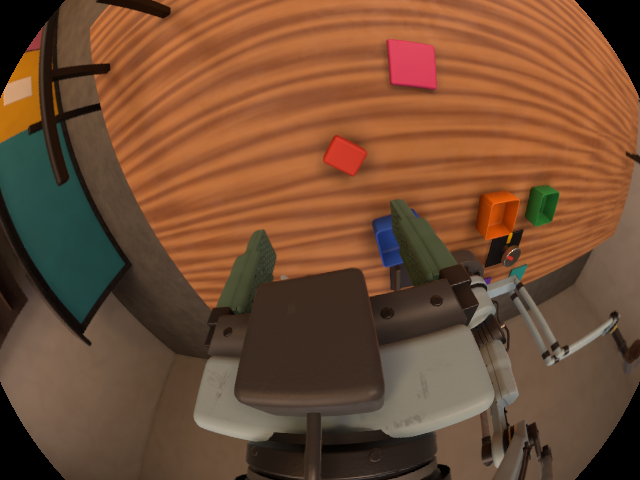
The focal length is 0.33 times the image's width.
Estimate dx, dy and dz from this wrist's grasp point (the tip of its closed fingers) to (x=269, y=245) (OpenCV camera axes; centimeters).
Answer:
(-4.6, 1.2, 0.3)

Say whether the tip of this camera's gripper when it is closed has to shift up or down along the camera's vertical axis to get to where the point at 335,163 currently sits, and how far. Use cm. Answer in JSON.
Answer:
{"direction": "up", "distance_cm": 11.5}

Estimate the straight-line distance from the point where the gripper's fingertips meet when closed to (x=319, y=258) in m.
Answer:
0.33

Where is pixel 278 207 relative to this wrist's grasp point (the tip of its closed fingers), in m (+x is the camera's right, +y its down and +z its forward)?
(-0.089, -0.057, 0.250)

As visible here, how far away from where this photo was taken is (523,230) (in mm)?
398

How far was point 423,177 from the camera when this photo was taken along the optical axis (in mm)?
358

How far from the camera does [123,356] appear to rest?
6.425 feet

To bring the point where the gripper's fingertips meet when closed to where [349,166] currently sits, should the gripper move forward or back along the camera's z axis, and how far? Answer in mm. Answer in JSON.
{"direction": "forward", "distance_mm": 166}

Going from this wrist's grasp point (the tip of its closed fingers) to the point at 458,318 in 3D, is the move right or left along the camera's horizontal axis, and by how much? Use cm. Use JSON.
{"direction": "right", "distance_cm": 3.7}

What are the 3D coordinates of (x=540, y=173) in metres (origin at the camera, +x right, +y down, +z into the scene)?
(0.566, -0.171, 0.307)

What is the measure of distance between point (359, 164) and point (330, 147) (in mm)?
54

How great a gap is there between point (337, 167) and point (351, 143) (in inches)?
1.79

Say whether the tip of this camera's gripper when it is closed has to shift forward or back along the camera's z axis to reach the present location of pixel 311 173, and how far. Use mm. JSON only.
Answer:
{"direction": "forward", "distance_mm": 209}

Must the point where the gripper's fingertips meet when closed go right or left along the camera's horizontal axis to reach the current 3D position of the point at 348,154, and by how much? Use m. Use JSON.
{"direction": "right", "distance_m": 0.038}

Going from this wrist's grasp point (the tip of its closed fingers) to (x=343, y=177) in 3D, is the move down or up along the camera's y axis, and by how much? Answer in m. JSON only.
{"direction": "up", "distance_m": 0.106}

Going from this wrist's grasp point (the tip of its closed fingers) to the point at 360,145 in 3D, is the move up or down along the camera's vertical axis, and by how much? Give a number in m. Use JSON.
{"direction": "up", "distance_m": 0.155}

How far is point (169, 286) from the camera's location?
1.81m

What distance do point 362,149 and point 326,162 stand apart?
2.43 inches

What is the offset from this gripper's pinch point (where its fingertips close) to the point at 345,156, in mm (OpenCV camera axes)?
(33, -124, 156)

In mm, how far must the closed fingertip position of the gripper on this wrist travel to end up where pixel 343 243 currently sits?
298
